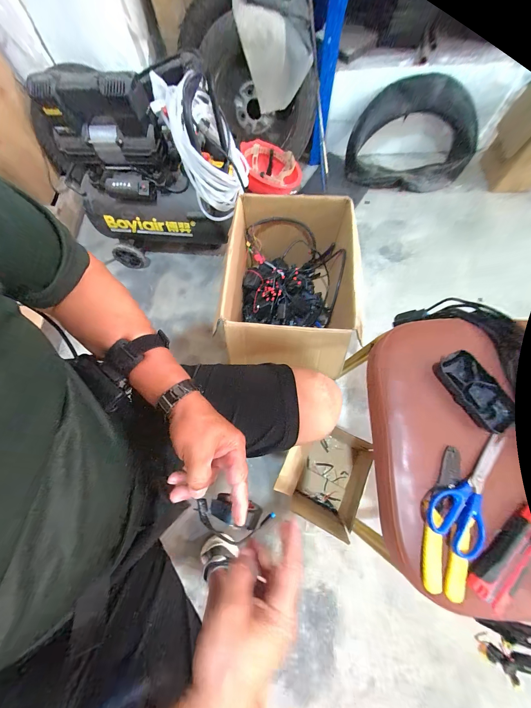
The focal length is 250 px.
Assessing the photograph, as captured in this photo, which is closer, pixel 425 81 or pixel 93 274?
pixel 93 274

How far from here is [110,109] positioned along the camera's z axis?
0.59 metres

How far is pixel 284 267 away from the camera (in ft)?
2.80

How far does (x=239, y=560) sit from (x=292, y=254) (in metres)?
0.76

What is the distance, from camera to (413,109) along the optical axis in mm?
914

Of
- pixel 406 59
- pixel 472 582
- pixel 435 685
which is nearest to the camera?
pixel 472 582

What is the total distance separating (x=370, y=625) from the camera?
622 mm

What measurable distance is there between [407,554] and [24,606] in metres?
0.41

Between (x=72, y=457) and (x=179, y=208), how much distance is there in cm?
77.5

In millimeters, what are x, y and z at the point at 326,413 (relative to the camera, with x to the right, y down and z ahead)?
(81, 78, 333)

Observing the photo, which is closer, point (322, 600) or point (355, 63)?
point (322, 600)

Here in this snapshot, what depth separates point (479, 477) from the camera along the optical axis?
317 mm

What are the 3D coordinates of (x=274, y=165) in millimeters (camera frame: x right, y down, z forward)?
(38, -787, 1053)

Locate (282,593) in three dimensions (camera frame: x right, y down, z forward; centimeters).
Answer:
(1.6, 23.0, 24.3)

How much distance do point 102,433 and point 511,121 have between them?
166.9 cm

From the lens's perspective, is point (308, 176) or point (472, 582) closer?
point (472, 582)

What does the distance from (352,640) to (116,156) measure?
4.487 feet

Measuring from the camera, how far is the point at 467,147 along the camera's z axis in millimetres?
998

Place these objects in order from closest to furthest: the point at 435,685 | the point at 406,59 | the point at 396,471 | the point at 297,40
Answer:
the point at 396,471 → the point at 435,685 → the point at 297,40 → the point at 406,59

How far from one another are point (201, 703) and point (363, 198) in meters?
1.31

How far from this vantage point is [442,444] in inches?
13.68

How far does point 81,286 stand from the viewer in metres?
0.28

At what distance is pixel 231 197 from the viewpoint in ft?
2.32
